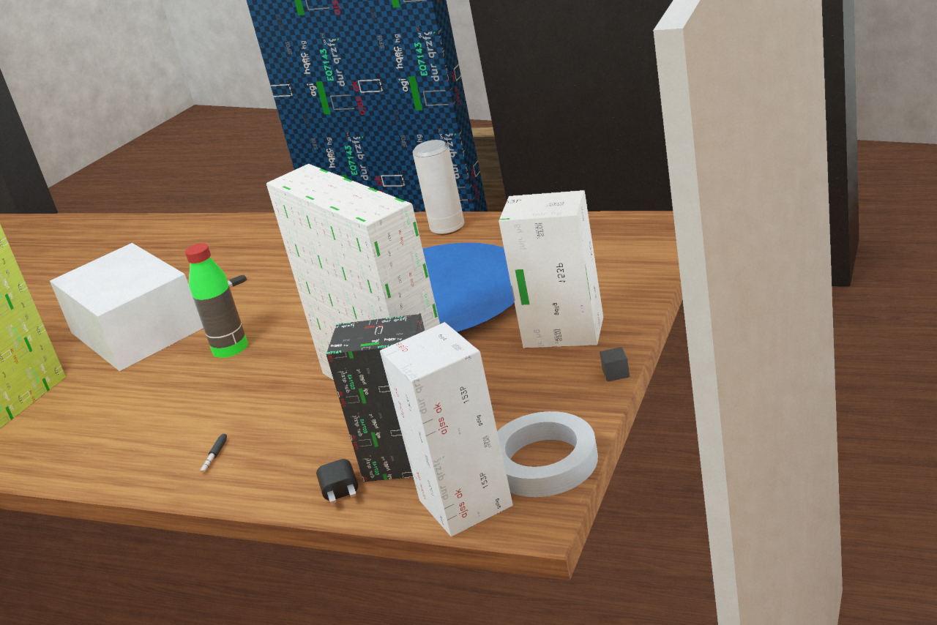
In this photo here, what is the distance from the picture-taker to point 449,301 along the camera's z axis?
1.558 meters

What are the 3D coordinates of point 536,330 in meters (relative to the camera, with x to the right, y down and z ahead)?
(0.082, 0.022, 1.414)

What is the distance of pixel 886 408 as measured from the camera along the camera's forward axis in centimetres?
234.2

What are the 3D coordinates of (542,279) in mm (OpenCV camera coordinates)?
(87, -38, 1374)

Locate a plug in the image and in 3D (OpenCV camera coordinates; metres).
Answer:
(236, 280), at (-0.342, -0.047, 1.726)

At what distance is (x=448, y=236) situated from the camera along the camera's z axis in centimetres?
173.7

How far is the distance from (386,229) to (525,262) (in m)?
0.224

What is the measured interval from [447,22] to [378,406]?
5.605ft

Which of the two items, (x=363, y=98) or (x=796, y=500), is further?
(x=363, y=98)

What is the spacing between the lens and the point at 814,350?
149.7cm

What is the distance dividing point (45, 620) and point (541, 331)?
136.6 cm

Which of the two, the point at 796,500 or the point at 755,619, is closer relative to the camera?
the point at 755,619

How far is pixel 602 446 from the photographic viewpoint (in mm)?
1237

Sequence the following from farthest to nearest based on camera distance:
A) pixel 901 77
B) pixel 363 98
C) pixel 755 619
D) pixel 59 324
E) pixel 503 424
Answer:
pixel 901 77, pixel 363 98, pixel 59 324, pixel 503 424, pixel 755 619

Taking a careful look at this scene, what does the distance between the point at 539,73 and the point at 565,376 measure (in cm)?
151.7

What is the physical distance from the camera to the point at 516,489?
1.190 metres

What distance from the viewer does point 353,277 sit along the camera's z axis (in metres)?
1.266

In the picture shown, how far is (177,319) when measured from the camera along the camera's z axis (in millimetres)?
1602
